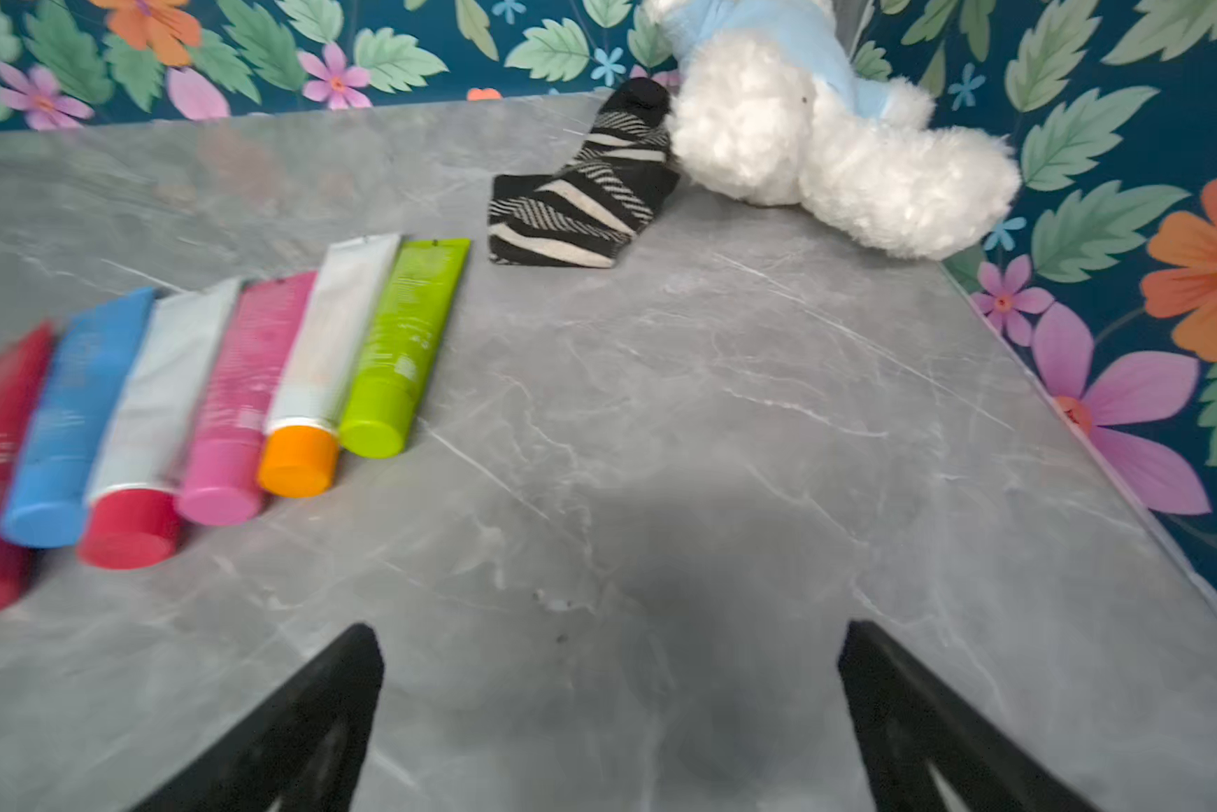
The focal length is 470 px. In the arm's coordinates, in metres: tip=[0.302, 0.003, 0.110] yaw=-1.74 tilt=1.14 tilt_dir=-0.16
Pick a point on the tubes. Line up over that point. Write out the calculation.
Tubes: at (225, 393)
Where the gripper would land: (599, 715)
Error right in the picture ≈ -0.189 m
Error up in the picture ≈ 0.123 m
Picture right, in the arm's axes = (cos(yaw), sin(yaw)) = (cos(-1.74), sin(-1.74)) = (-0.168, -0.986)
Picture up, in the arm's axes = (-sin(yaw), cos(yaw)) = (0.986, -0.168)
Move = error right × picture right + error up × picture up = -0.189 × (-0.168, -0.986) + 0.123 × (0.986, -0.168) = (0.153, 0.166) m
Target = tip + move = (0.302, 0.003) + (0.153, 0.166) = (0.455, 0.169) m
Length of the move = √(0.153² + 0.166²) = 0.226 m
Lined up before the move (within 0.02 m)? 0.226 ≥ 0.02, so no
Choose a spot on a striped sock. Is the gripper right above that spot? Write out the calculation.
Striped sock: at (582, 204)
Where the gripper would land: (599, 715)
Error right in the picture ≈ -0.010 m
Error up in the picture ≈ 0.262 m
Picture right, in the arm's axes = (cos(yaw), sin(yaw)) = (cos(-1.74), sin(-1.74)) = (-0.168, -0.986)
Picture up, in the arm's axes = (-sin(yaw), cos(yaw)) = (0.986, -0.168)
Move = error right × picture right + error up × picture up = -0.010 × (-0.168, -0.986) + 0.262 × (0.986, -0.168) = (0.260, -0.034) m
Target = tip + move = (0.302, 0.003) + (0.260, -0.034) = (0.562, -0.031) m
Length of the move = √(0.260² + (-0.034)²) = 0.262 m
Lined up (within 0.02 m)? 0.262 ≥ 0.02, so no
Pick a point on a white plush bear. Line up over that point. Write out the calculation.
White plush bear: at (813, 133)
Where the gripper would land: (599, 715)
Error right in the picture ≈ 0.123 m
Error up in the picture ≈ 0.254 m
Picture right, in the arm's axes = (cos(yaw), sin(yaw)) = (cos(-1.74), sin(-1.74)) = (-0.168, -0.986)
Picture up, in the arm's axes = (-sin(yaw), cos(yaw)) = (0.986, -0.168)
Move = error right × picture right + error up × picture up = 0.123 × (-0.168, -0.986) + 0.254 × (0.986, -0.168) = (0.230, -0.164) m
Target = tip + move = (0.302, 0.003) + (0.230, -0.164) = (0.532, -0.161) m
Length of the move = √(0.230² + (-0.164)²) = 0.282 m
Lined up before the move (within 0.02 m)? 0.282 ≥ 0.02, so no
